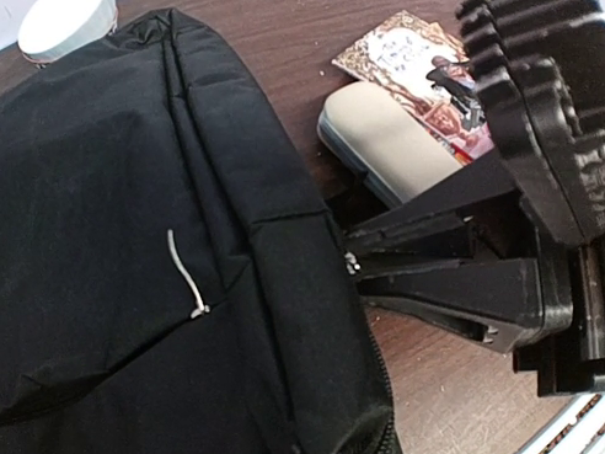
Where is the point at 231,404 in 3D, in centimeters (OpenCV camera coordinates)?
(-2.5, 6.2, 13.6)

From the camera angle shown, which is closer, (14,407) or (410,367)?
(14,407)

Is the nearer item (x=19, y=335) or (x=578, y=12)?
(x=578, y=12)

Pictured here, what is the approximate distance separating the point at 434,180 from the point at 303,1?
1.096 feet

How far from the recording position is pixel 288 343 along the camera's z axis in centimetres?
11.6

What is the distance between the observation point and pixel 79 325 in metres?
0.170

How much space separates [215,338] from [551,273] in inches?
4.63

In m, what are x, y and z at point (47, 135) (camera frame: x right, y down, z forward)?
(-0.148, -0.054, 0.206)

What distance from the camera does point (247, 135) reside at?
0.192 meters

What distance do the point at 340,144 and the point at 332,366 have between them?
0.271m

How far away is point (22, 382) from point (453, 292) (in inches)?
7.60

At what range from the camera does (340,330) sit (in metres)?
0.117

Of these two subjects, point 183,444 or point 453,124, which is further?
point 453,124

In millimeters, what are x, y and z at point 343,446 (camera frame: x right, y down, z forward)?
(9, 51, 87)

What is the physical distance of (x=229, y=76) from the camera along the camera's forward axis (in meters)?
0.239

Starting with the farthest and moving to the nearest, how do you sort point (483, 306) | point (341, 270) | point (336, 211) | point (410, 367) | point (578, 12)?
point (336, 211)
point (410, 367)
point (341, 270)
point (483, 306)
point (578, 12)

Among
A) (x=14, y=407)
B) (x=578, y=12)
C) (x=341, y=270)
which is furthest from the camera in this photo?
(x=14, y=407)

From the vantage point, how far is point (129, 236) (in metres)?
0.180

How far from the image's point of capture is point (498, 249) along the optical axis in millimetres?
151

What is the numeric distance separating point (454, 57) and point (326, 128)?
0.610 ft

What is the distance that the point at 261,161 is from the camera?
0.178 m

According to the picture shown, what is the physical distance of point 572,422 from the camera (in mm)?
282

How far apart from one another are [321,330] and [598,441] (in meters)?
0.345
